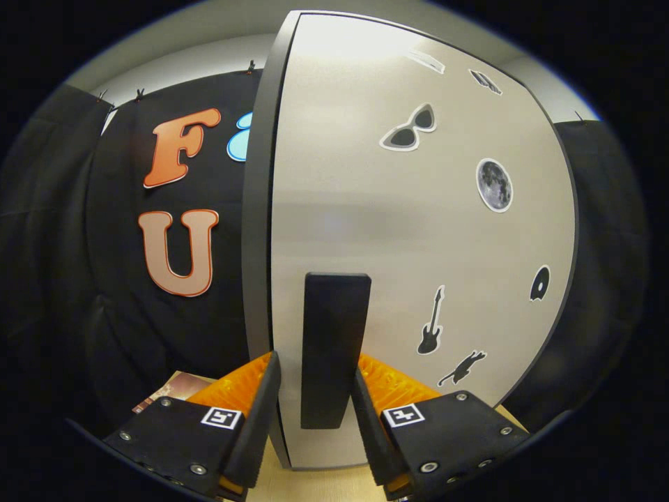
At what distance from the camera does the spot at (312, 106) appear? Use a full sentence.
The camera's distance to the spot at (312, 106) comes out to 116 millimeters.

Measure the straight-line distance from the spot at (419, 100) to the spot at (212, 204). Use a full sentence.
As the crow flies, the spot at (419, 100) to the spot at (212, 204) is 578 millimeters.

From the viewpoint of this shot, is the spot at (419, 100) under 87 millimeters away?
no

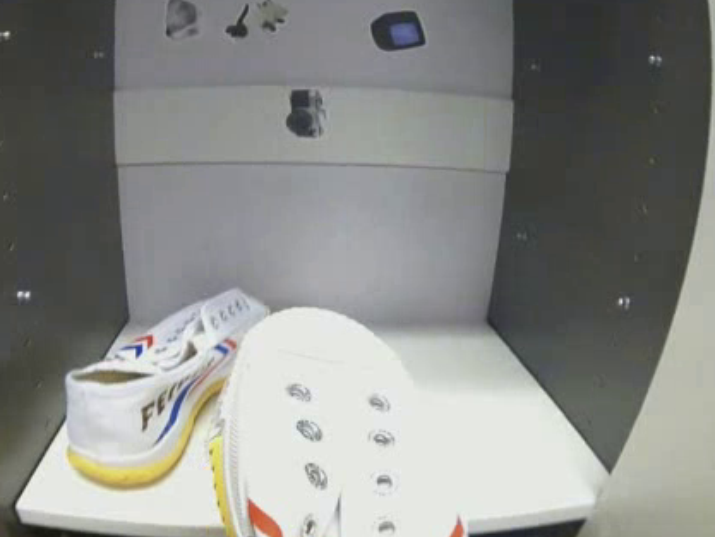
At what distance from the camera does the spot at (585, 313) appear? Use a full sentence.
The camera's distance to the spot at (585, 313) comes out to 357 millimeters.

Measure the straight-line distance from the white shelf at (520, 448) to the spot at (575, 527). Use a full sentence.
As the crow flies, the white shelf at (520, 448) to the spot at (575, 527) is 70 millimeters.

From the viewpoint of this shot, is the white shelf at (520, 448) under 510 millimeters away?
yes

